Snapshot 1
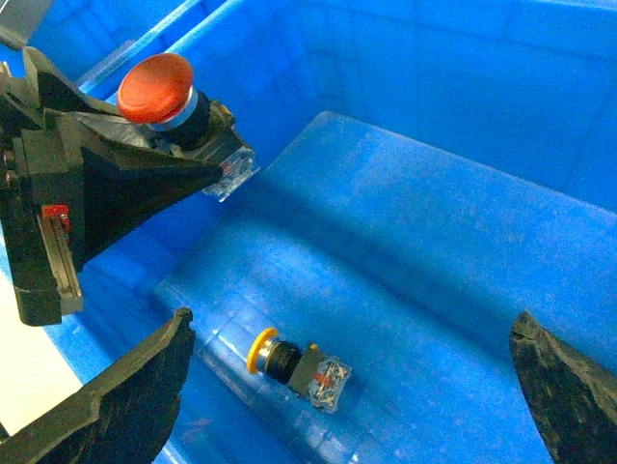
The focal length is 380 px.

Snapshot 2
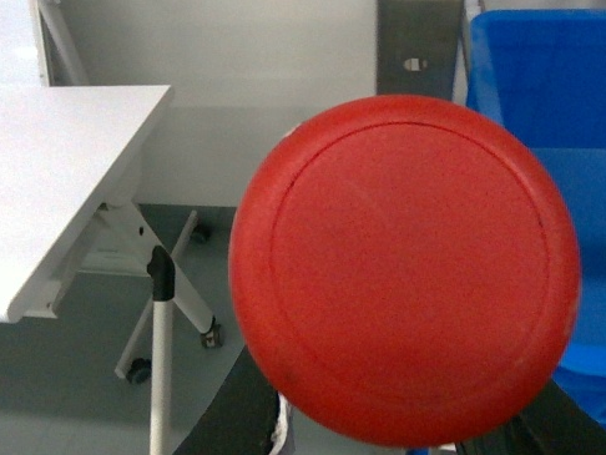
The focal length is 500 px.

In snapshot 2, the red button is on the right.
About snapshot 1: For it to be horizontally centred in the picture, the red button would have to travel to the right.
